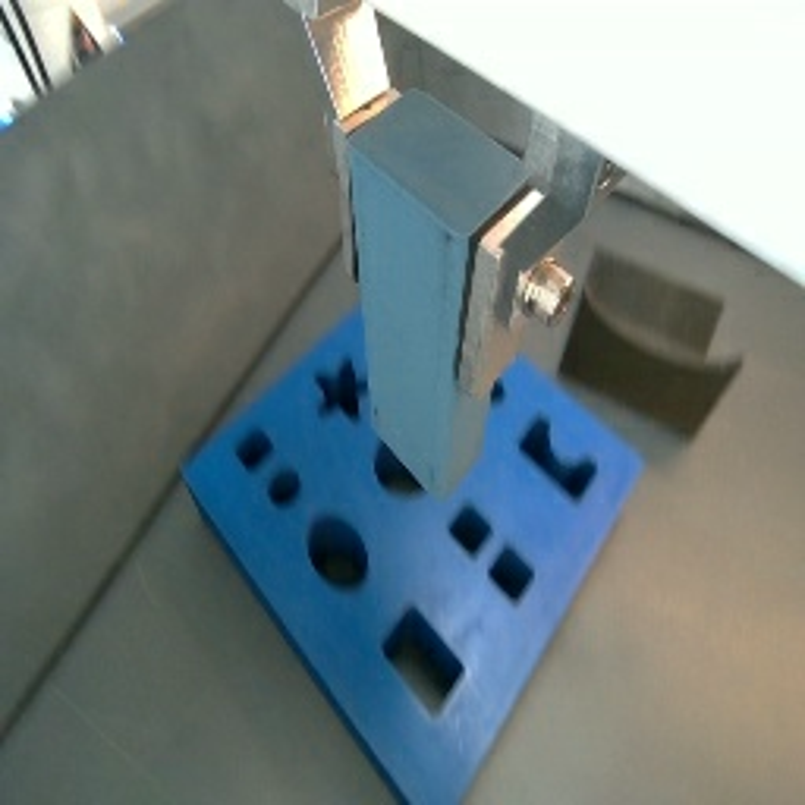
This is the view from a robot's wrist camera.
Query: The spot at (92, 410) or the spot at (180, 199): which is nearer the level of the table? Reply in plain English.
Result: Of the spot at (92, 410) and the spot at (180, 199), the spot at (92, 410) is lower.
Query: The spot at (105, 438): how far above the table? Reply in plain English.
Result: Relative to the table, the height of the spot at (105, 438) is 4.4 cm.
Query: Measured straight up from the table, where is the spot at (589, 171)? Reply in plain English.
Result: The spot at (589, 171) is 28.2 cm above the table.
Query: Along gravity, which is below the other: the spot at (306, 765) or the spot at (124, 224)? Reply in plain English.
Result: Of the spot at (306, 765) and the spot at (124, 224), the spot at (306, 765) is lower.
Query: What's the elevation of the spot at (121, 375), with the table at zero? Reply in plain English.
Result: The spot at (121, 375) is 5.7 cm above the table.
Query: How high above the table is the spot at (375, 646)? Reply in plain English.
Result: Measured up from the table, the spot at (375, 646) is at 4.8 cm.
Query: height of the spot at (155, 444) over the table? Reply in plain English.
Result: Measured up from the table, the spot at (155, 444) is at 2.2 cm.
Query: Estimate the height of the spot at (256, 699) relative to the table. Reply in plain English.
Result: The spot at (256, 699) is 0.0 cm above the table.
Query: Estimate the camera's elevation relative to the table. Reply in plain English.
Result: The camera is 33.5 cm above the table.
